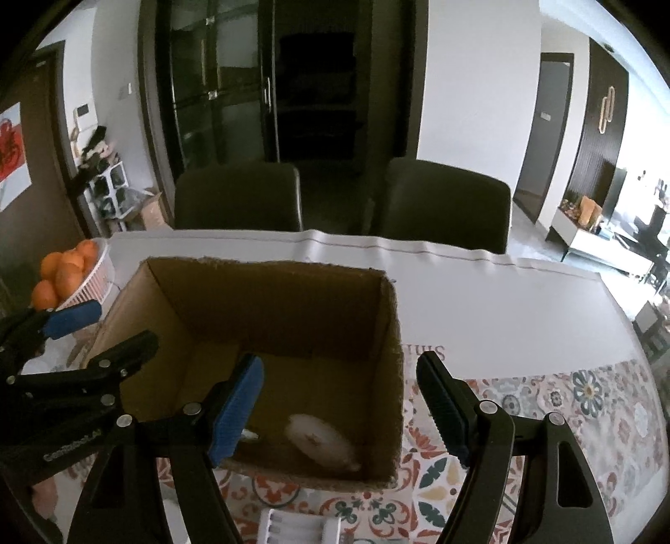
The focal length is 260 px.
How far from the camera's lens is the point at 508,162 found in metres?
1.01

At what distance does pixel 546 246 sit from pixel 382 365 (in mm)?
2670

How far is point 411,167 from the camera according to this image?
23.06 inches

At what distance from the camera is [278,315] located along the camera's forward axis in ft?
0.78

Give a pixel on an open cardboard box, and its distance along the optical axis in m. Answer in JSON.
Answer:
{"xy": [393, 376], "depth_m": 0.140}

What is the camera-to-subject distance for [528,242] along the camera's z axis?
6.344 feet

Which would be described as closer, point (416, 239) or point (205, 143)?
point (416, 239)

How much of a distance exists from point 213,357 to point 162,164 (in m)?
1.58

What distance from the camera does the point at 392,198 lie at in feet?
2.04

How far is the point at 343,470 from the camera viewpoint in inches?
8.01

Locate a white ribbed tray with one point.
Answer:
(298,527)

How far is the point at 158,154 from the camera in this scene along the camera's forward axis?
114.6 centimetres

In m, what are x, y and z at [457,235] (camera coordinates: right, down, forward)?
(0.310, -0.137, 0.613)

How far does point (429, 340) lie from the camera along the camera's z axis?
12.86 inches

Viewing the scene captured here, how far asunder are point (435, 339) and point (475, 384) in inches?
3.32

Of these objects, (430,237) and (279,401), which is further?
(430,237)

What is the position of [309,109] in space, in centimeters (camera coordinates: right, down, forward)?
(-15.5, -95.0, 112.7)

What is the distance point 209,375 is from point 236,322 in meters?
0.09

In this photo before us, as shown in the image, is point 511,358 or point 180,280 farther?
point 511,358

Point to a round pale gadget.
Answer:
(322,444)
